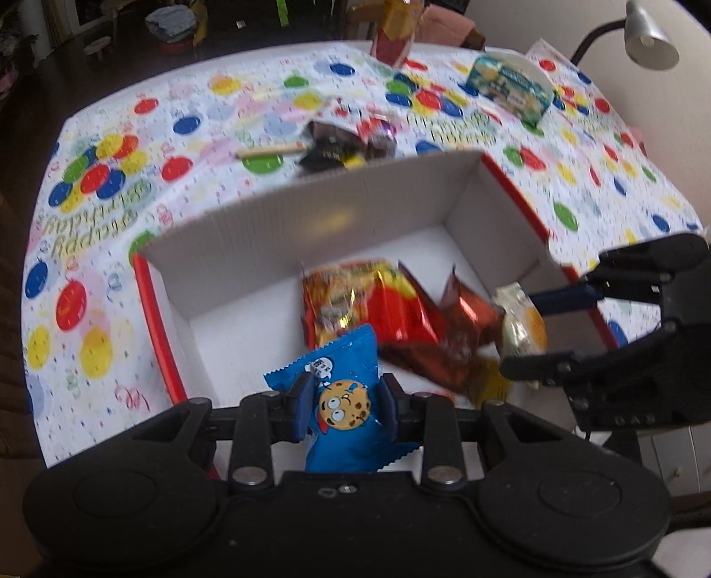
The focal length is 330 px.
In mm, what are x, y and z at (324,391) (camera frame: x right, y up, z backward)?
(-11, -41, -150)

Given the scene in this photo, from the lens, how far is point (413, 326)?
0.224 metres

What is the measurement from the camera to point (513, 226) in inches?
9.88

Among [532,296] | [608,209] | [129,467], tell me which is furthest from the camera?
[608,209]

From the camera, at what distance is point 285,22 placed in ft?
4.387

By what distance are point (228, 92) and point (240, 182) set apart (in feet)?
0.670

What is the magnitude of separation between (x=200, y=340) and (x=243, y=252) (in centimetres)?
8.7

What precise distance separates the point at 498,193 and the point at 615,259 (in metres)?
0.118

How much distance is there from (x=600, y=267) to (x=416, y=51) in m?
0.630

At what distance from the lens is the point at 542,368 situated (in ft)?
0.515

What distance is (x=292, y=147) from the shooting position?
348mm

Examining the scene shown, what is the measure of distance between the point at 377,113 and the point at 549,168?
0.292 metres

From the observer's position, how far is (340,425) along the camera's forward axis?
0.451ft

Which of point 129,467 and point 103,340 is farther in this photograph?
point 103,340

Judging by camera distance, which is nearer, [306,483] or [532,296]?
[306,483]

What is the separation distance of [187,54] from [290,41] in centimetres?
81.2

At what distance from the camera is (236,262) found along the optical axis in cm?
22.9

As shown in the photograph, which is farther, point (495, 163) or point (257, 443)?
point (495, 163)

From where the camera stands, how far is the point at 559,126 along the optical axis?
19.96 inches

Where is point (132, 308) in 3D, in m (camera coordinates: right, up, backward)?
(-0.195, -0.005, -0.252)

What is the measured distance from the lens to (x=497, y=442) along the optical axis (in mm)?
71

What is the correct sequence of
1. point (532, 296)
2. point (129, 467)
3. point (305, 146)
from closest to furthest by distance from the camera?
point (129, 467) < point (532, 296) < point (305, 146)

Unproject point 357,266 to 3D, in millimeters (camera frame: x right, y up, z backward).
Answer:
(6, 26, -236)
